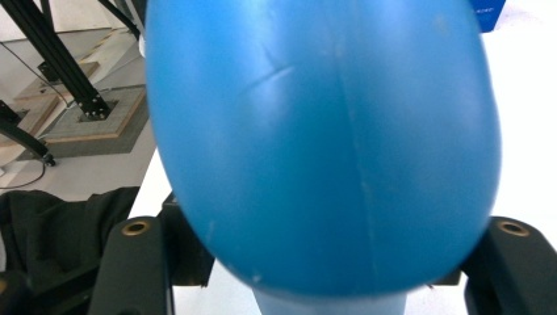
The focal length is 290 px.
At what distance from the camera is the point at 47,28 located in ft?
4.087

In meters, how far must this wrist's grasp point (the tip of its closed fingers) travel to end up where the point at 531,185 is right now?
0.184

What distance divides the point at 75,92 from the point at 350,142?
5.684 feet

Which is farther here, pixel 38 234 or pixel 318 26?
pixel 38 234

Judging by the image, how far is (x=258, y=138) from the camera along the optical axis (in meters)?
0.049

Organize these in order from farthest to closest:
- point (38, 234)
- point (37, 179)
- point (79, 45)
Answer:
point (79, 45) > point (37, 179) > point (38, 234)

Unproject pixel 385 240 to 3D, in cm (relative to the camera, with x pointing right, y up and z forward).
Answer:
(2.0, -1.6, 5.3)

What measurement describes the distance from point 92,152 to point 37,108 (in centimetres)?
66.8

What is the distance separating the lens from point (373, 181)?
0.049 metres

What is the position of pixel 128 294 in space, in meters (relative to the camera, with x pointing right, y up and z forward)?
(-0.027, -0.025, 0.052)

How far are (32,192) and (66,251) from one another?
0.123m

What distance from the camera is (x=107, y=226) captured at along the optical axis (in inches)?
13.67

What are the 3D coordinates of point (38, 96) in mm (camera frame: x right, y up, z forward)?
(-1491, 379, 1766)

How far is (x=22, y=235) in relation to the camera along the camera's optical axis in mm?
323

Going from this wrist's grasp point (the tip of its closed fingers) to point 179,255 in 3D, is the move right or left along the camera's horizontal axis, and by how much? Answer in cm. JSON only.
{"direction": "left", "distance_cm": 3.5}

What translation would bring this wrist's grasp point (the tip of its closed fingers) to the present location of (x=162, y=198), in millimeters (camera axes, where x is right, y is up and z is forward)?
(-103, -27, 120)

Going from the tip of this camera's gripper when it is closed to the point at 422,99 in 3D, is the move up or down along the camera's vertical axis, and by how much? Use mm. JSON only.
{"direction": "up", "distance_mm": 16}

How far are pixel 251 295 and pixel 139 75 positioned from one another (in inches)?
77.43

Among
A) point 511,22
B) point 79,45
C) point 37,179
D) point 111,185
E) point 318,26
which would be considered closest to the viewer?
point 318,26

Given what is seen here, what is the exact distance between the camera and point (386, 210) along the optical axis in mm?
51

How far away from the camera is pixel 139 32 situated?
2021 millimetres

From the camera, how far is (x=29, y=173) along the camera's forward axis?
4.299 ft

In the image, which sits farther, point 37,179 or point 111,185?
point 37,179

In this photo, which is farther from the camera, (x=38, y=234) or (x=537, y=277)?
(x=38, y=234)

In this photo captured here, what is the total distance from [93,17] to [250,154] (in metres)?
3.223

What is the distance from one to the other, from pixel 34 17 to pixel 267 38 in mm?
1636

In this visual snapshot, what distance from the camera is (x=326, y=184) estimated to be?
0.049 metres
